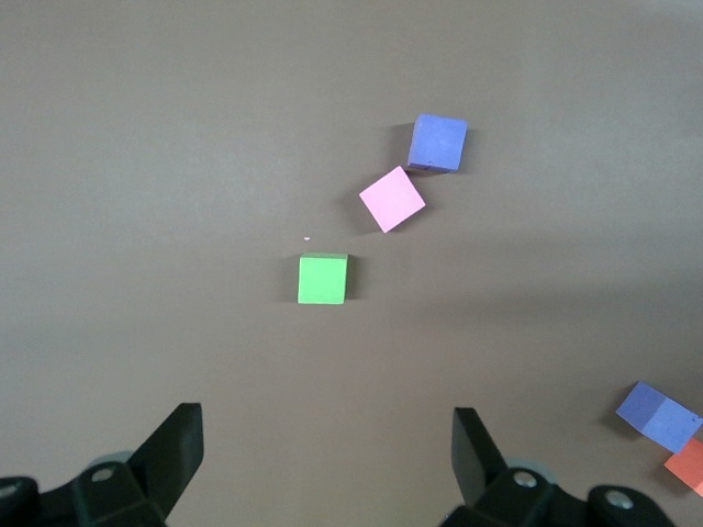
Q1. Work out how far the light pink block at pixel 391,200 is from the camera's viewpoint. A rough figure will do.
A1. 0.53 metres

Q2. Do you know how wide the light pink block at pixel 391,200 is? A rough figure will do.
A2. 0.06 metres

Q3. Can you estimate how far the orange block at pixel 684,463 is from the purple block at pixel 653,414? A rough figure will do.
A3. 0.12 metres

